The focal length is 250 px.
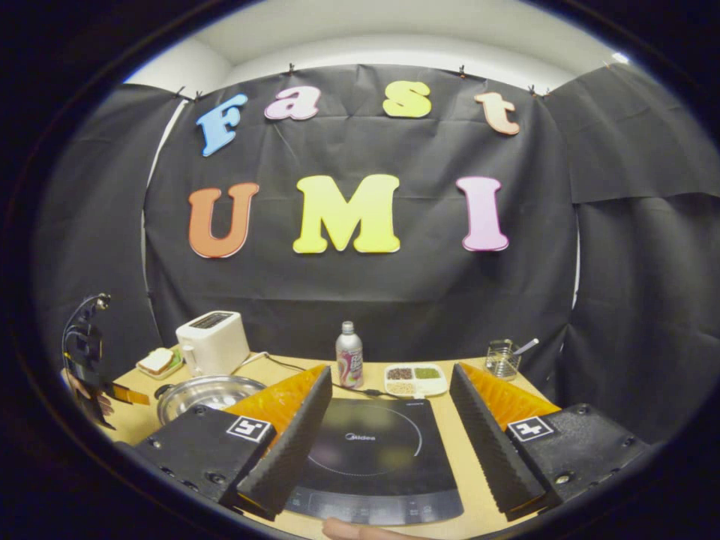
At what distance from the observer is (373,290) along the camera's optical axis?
80.2 centimetres

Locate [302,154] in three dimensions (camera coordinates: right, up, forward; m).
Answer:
(-0.225, 0.484, 0.782)

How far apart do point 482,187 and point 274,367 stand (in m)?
0.982

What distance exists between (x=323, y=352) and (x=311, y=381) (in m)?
0.744

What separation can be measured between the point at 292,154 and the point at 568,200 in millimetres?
1142

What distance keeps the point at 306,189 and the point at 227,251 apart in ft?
1.268

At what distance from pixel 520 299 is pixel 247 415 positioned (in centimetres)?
93.0

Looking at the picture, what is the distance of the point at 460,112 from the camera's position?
29.44 inches

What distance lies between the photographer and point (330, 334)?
2.660 feet

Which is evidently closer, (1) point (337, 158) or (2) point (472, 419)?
(2) point (472, 419)

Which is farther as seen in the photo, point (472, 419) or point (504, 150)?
point (504, 150)

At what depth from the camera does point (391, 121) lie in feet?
2.558

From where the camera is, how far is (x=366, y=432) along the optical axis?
0.330 m

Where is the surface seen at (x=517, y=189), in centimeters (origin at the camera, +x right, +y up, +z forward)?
(58.5, 35.8, 72.6)

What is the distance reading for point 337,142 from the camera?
0.791 metres

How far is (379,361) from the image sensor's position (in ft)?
2.660

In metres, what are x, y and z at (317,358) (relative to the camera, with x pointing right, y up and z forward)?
(-0.162, -0.365, 0.819)

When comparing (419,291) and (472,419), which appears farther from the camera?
(419,291)

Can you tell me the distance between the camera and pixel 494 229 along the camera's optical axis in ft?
2.440

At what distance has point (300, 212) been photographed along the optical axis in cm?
79.1

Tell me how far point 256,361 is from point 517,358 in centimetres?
76.9
